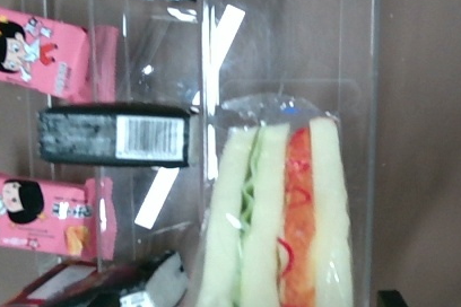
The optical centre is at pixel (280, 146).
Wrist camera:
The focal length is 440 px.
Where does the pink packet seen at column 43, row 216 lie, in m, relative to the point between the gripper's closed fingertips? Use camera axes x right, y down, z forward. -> (-0.152, -0.005, 0.140)
